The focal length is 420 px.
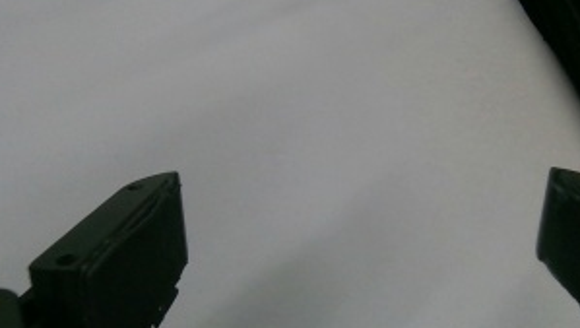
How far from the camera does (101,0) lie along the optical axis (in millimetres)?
227

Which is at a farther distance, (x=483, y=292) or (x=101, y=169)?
(x=101, y=169)

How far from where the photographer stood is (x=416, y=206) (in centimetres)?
16.4

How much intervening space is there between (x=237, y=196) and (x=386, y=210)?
58 mm

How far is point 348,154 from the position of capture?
177 mm

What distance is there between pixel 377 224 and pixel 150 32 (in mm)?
148

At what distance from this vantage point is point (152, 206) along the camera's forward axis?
3.31 inches

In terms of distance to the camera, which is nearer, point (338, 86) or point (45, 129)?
point (45, 129)

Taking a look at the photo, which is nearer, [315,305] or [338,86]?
[315,305]

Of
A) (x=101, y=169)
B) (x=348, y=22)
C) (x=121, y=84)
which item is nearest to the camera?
(x=101, y=169)

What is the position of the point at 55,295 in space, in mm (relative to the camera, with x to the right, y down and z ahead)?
(-34, 19, 64)

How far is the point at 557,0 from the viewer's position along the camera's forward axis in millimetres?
224

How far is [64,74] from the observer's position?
0.20 meters

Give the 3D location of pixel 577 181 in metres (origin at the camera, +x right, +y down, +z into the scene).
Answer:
(0.058, 0.004, 0.081)

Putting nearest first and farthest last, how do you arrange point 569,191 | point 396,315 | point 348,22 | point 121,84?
point 569,191 < point 396,315 < point 121,84 < point 348,22

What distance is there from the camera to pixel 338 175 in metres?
0.17

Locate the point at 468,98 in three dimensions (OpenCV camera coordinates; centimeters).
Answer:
(8.8, -3.2, 20.1)

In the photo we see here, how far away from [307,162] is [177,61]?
0.08 m

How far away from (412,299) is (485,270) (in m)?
0.03

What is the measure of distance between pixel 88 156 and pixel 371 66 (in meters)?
0.14

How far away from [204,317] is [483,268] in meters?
0.10

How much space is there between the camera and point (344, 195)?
0.17 m

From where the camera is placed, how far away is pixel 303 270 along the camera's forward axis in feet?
0.48
